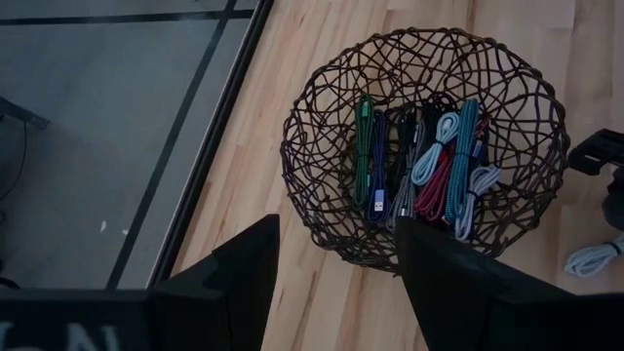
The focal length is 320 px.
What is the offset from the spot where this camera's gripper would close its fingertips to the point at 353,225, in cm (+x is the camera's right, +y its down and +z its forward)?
(4.5, 4.8, 33.8)

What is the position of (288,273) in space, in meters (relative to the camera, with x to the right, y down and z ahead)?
(-0.039, 0.140, 0.464)

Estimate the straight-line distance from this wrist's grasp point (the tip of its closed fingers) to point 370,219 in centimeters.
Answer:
33.1

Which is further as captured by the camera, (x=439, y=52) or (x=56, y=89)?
(x=56, y=89)

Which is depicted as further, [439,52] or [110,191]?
[110,191]

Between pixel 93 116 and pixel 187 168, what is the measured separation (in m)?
1.006

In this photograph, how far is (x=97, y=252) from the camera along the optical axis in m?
1.737

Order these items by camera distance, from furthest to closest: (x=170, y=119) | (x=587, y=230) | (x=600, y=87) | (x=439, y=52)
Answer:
(x=170, y=119) > (x=439, y=52) > (x=600, y=87) > (x=587, y=230)

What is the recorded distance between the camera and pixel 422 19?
0.541m

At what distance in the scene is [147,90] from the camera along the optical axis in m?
2.070

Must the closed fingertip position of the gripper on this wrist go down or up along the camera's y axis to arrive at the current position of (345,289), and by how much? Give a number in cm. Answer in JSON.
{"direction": "down", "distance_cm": 13.3}

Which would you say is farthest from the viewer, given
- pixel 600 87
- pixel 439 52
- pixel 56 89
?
pixel 56 89

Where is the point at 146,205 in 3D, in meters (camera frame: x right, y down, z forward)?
(-0.929, 0.150, 1.739)

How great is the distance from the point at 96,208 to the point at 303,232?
6.175 feet

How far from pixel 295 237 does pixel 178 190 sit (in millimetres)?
1414

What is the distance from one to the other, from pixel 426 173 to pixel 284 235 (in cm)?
22.7

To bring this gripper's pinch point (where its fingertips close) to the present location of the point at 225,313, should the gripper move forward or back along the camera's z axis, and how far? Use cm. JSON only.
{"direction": "back", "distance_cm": 5.3}

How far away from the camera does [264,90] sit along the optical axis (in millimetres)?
596

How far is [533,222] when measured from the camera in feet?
0.949

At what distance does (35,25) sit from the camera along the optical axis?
9.257 feet

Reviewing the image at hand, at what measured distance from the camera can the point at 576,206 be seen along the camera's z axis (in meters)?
0.382

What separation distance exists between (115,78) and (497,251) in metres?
2.613

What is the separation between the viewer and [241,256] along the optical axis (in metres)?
0.073

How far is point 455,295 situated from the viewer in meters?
0.071

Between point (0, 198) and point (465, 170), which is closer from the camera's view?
point (465, 170)

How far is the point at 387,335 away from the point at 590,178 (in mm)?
320

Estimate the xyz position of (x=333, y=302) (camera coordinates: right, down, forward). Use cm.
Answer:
(2.7, 17.0, 43.1)
